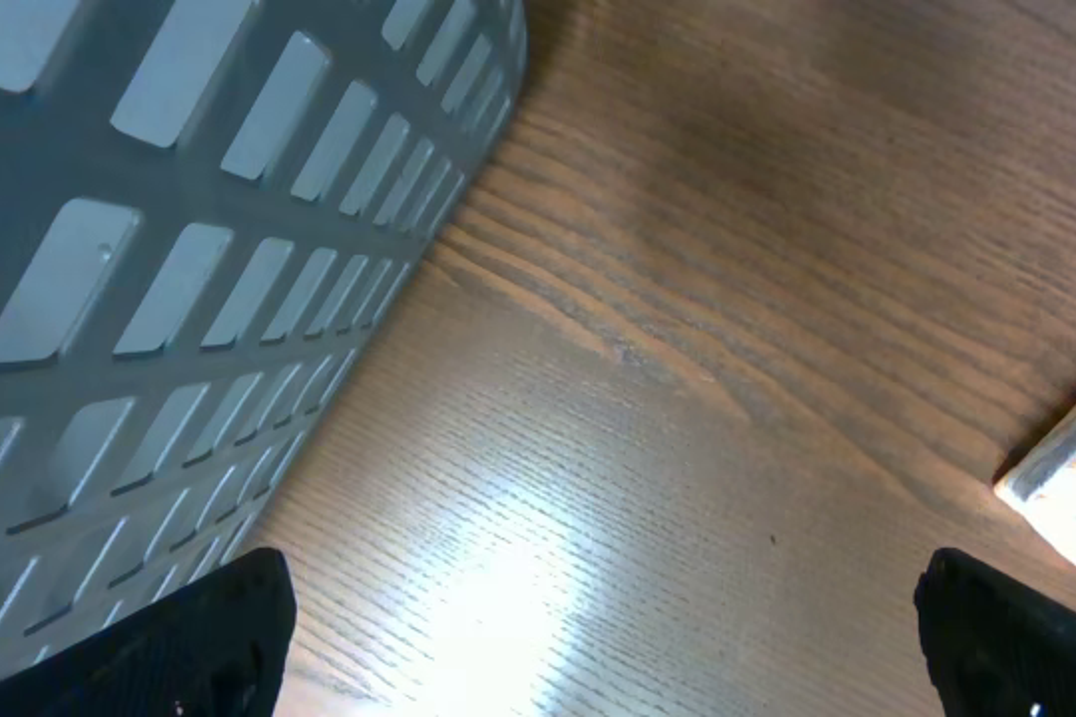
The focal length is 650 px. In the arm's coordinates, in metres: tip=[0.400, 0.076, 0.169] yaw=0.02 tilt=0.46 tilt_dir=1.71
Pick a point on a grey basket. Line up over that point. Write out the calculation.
Grey basket: at (224, 148)
Where the gripper would land: (620, 439)
Error right in the image ≈ -0.061 m
Error up in the image ≈ 0.067 m
Image right, in the arm's axes = (cos(yaw), sin(yaw)) = (cos(0.02), sin(0.02)) = (1.000, 0.020)
Image up, in the arm's axes = (-sin(yaw), cos(yaw)) = (-0.020, 1.000)
Move = error right * image right + error up * image up = -0.061 * (1.000, 0.020) + 0.067 * (-0.020, 1.000) = (-0.062, 0.066) m
Target = tip + move = (0.400, 0.076) + (-0.062, 0.066) = (0.338, 0.142) m
Length of the move = sqrt((-0.062)^2 + 0.066^2) = 0.091 m
Lined up before the move (within 0.02 m)? 0.091 >= 0.02, so no
